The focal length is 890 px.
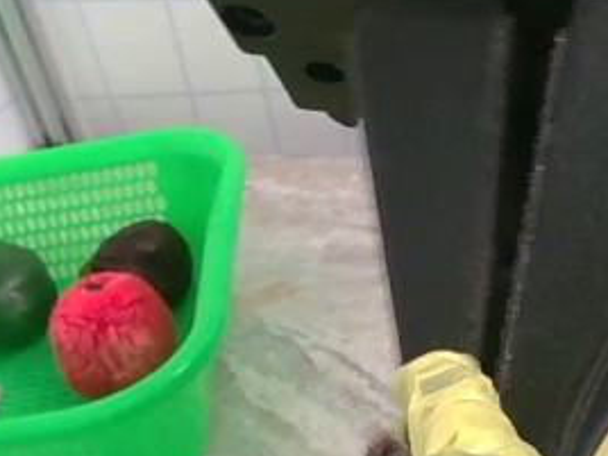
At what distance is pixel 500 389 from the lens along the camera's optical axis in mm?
98

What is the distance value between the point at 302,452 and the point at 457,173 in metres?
0.389

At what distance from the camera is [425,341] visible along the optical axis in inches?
3.99

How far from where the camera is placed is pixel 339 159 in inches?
28.54

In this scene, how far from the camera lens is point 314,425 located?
484 millimetres

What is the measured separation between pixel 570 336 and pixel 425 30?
0.040m

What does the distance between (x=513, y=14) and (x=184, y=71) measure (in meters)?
0.750

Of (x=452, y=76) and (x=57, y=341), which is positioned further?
(x=57, y=341)

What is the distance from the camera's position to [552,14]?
4.07 inches

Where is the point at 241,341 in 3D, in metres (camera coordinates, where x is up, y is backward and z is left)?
(-0.069, -0.557, 0.036)

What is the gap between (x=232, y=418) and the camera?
504 millimetres

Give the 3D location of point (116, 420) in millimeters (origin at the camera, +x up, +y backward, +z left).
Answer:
(-80, -387, 76)

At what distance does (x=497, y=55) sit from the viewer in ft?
0.333

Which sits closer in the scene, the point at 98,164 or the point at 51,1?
the point at 98,164

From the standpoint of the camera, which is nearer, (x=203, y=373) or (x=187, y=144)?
(x=203, y=373)

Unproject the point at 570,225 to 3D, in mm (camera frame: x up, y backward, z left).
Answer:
(0, -96, -30)

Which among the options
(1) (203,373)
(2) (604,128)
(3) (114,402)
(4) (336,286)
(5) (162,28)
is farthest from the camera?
(5) (162,28)

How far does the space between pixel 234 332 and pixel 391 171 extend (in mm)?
468

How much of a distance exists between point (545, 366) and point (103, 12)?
78.7cm

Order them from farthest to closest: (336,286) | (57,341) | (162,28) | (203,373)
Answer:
(162,28), (336,286), (57,341), (203,373)

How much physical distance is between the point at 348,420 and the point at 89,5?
19.97 inches

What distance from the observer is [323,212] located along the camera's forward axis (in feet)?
2.169

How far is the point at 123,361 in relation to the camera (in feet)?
1.645
